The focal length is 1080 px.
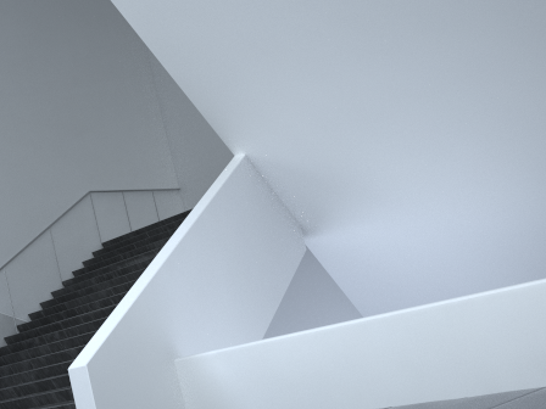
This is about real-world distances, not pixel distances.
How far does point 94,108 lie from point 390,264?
28.0 feet

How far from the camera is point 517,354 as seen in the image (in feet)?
29.9

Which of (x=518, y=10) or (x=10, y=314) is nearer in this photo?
(x=518, y=10)

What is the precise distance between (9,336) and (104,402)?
8704 millimetres

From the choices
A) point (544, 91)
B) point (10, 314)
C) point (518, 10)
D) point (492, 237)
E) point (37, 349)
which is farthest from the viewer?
point (10, 314)

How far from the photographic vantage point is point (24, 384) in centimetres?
1516

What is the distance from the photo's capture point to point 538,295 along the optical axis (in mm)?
8918

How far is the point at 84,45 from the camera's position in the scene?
76.5 ft

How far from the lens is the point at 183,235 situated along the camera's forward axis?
1330cm

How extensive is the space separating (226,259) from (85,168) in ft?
28.5

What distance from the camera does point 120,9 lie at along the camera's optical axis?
13741mm

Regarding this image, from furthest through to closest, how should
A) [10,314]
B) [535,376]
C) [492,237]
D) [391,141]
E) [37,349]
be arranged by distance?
[10,314]
[37,349]
[492,237]
[391,141]
[535,376]

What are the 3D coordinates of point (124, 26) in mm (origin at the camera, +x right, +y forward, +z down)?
(-3450, 24903, -4168)

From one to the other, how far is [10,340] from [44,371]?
3578 millimetres

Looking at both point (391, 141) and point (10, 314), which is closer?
point (391, 141)

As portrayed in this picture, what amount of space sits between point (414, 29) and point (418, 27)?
0.23ft

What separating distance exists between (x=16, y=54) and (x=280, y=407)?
40.9 feet

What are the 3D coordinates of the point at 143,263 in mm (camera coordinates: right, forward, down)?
(-2200, 18231, 1002)

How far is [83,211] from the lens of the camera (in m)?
21.8

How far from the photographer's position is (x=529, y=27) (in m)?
11.0

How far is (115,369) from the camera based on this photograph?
10.9m

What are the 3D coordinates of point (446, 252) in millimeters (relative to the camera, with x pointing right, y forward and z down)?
(2517, 16229, 697)

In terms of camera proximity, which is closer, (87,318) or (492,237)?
(492,237)
